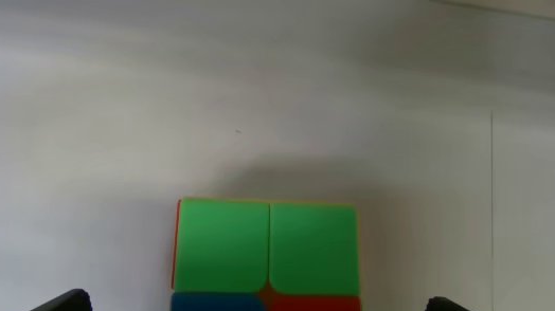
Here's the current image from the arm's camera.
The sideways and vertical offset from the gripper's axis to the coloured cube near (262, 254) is 0.1 centimeters to the right and 1.7 centimeters up.
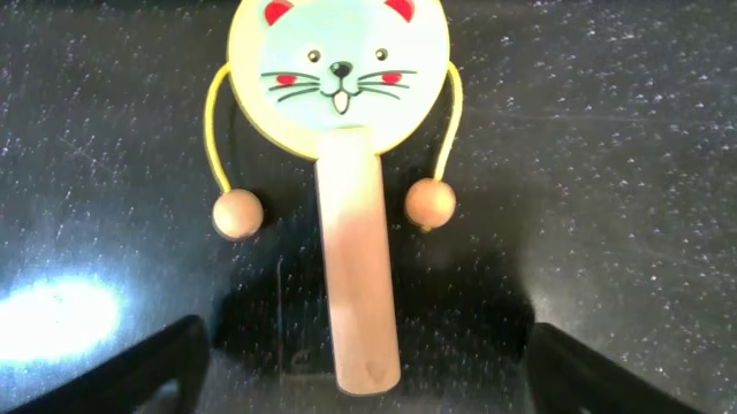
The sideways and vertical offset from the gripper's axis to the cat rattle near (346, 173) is 0.5 centimeters to the left and 4.3 centimeters up.
